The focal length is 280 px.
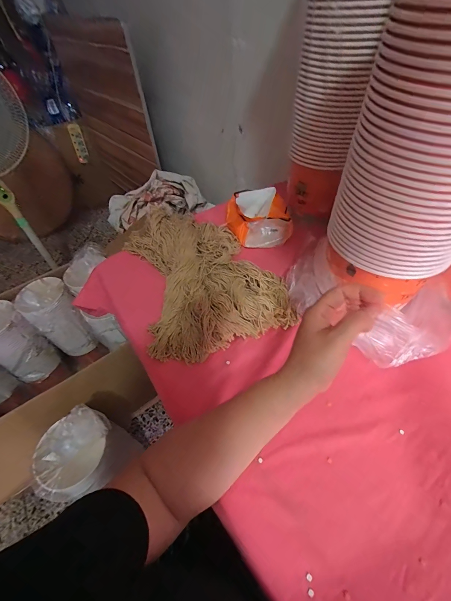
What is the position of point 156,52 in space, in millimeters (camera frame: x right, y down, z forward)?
(-259, -937, 1044)

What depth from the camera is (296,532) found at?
0.303 m

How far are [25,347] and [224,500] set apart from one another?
99.8 centimetres

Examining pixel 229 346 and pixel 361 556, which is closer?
pixel 361 556

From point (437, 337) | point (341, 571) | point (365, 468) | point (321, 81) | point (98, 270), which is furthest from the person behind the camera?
point (98, 270)

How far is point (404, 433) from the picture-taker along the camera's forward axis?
0.352 m

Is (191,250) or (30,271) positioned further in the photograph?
(30,271)

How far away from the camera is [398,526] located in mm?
297

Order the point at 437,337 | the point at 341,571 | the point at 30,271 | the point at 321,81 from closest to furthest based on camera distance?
the point at 341,571 < the point at 437,337 < the point at 321,81 < the point at 30,271

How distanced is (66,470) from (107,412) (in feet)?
0.816

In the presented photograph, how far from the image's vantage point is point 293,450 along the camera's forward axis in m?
0.351

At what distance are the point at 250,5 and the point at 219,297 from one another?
1.028 metres

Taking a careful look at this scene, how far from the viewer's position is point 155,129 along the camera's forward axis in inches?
50.98

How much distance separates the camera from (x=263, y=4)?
2.936ft

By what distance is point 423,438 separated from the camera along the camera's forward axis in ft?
1.137

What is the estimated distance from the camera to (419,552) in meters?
0.284

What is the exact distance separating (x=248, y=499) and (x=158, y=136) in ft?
4.847

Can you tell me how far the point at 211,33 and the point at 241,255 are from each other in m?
1.026

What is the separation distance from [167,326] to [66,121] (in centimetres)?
234.8

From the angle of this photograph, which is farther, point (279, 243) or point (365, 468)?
point (279, 243)

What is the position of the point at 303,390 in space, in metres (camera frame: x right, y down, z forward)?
(0.077, 0.090, 0.275)

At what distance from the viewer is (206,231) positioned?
1.856 ft

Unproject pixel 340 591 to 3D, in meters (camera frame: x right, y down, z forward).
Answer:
(0.112, 0.284, 0.270)
